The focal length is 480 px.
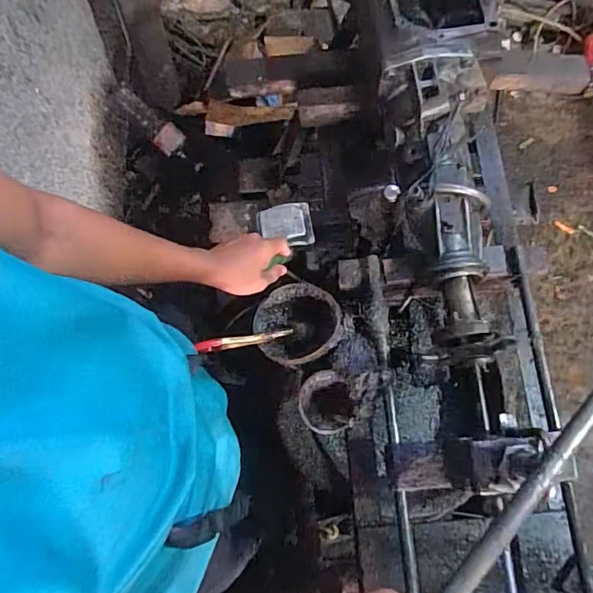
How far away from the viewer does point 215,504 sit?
504mm

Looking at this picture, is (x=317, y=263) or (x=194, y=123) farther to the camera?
(x=194, y=123)

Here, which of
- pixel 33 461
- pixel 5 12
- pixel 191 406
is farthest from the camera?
pixel 5 12

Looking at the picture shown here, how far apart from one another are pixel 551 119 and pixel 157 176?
1.26 meters

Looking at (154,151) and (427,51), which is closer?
(427,51)

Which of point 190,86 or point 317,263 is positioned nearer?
point 317,263

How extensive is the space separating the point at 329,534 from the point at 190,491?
862mm

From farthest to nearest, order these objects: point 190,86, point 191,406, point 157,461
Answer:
point 190,86, point 191,406, point 157,461

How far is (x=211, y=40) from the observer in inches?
66.95

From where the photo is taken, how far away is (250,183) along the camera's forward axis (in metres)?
1.29

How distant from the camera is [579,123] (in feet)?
5.02

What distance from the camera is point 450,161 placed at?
0.64m

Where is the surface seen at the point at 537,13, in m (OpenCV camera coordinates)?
(0.798, -0.936, 1.603)

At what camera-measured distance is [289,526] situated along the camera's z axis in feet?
3.99

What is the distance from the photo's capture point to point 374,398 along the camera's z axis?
2.134 ft

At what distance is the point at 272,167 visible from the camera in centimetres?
132.3

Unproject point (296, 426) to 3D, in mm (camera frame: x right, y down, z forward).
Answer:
(-1, 284, 1061)

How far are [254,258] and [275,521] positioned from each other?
848 millimetres

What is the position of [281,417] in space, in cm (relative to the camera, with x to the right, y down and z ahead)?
(-3.2, 26.6, 107.0)

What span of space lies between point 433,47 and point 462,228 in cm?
26.1

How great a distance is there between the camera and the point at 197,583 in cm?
49.5

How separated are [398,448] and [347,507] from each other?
68.6 centimetres

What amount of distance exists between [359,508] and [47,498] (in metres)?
0.48
